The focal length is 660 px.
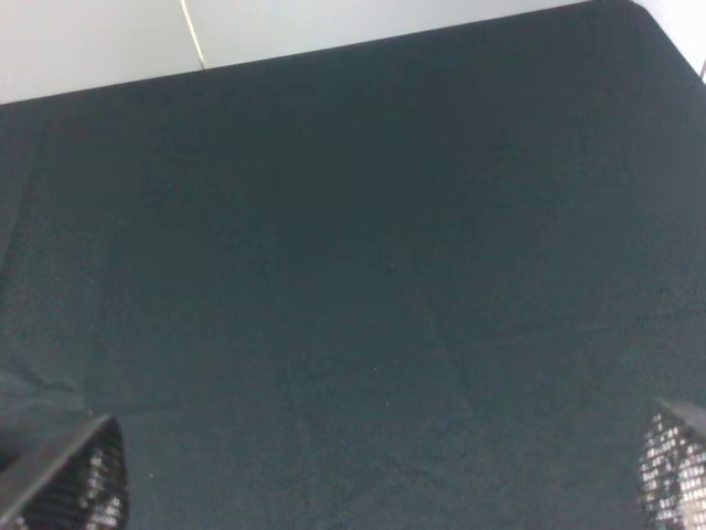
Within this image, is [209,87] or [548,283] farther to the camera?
[209,87]

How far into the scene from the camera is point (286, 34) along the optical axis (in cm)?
62.0

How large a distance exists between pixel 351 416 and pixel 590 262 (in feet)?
0.629

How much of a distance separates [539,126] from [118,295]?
35.2 cm

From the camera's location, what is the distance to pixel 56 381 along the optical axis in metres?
0.433

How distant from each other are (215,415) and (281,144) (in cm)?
25.5

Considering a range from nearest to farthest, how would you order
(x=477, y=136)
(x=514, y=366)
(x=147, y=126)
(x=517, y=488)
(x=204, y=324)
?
1. (x=517, y=488)
2. (x=514, y=366)
3. (x=204, y=324)
4. (x=477, y=136)
5. (x=147, y=126)

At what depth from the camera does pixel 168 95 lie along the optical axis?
63.2cm

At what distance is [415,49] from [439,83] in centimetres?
6.0

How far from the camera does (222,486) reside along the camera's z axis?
0.373m

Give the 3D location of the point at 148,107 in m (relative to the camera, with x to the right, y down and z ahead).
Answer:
(-0.189, -0.151, 0.624)

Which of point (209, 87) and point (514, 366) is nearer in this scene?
point (514, 366)

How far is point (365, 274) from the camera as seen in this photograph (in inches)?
18.19

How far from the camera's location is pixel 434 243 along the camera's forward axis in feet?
1.552

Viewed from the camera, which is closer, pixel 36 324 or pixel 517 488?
pixel 517 488

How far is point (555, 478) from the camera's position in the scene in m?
0.355

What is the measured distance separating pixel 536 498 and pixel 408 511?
0.067 m

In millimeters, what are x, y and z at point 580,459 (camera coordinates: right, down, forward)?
(123, 102, 360)

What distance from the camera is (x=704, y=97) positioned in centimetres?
54.2

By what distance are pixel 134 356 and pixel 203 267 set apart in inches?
3.21

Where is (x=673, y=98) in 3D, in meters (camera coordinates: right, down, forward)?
(0.262, -0.138, 0.545)

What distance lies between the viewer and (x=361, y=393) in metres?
0.401

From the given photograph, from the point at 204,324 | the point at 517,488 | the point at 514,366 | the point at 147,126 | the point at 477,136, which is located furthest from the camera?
the point at 147,126
